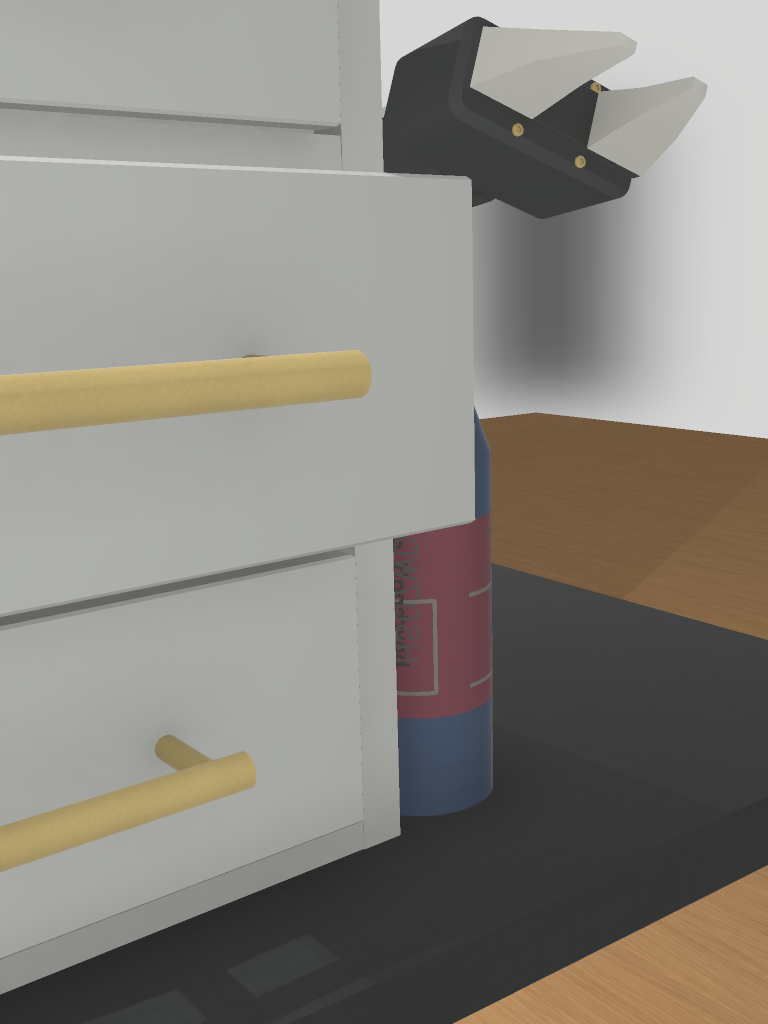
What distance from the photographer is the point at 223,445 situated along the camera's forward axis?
10.79 inches

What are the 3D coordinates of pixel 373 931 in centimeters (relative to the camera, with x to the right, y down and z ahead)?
(-0.3, 13.4, 36.3)

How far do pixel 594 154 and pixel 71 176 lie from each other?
293 mm

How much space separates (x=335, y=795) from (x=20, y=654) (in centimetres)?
12.7

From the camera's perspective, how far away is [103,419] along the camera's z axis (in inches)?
8.60

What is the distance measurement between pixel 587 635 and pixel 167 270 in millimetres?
448

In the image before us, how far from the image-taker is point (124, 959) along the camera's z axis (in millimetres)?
352

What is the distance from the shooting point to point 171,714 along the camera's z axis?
34.5cm

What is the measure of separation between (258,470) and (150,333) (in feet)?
0.14

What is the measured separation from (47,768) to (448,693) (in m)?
0.16

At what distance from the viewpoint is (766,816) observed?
0.45m

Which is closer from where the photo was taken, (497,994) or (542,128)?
(497,994)

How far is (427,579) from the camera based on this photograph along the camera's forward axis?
42.2cm

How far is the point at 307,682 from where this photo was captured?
0.38 m

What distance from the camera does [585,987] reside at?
131.8cm

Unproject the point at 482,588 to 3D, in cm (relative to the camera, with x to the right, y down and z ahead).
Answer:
(3.8, 2.9, 43.6)

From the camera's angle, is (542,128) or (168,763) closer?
(168,763)

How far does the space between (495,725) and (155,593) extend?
23.7cm

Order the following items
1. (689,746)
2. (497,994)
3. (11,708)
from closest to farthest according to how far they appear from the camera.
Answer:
(11,708)
(497,994)
(689,746)

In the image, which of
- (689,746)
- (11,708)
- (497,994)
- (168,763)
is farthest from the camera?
(689,746)

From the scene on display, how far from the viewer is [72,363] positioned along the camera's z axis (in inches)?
9.76

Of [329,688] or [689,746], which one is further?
[689,746]

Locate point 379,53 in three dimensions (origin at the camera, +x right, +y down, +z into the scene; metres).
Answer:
(-0.001, -0.149, 0.371)
